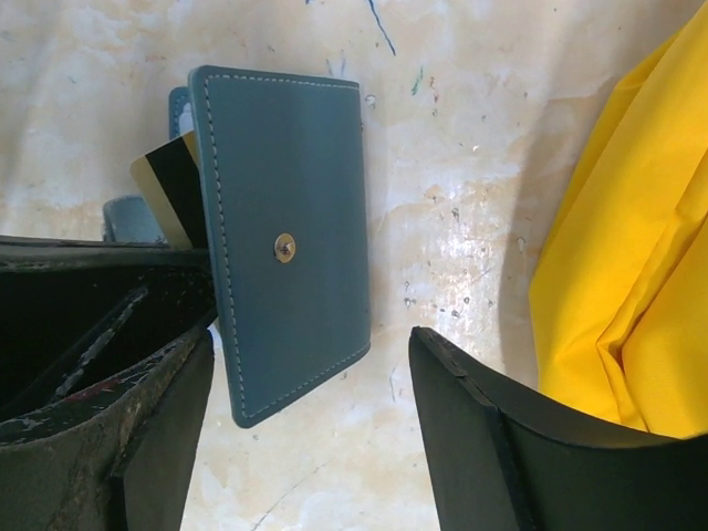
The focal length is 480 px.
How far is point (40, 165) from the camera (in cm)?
19.9
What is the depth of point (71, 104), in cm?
19.4
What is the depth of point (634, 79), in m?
0.179
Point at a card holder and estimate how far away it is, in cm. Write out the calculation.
Position in the image: (274, 141)
Endpoints: (244, 70), (260, 420)
Apparent span = √((260 − 244)² + (420 − 70)²) = 350 px
Real span ≈ 10.0 cm
Depth = focal length × real span ÷ apparent span = 480 × 10.0 ÷ 350 = 13.7 cm
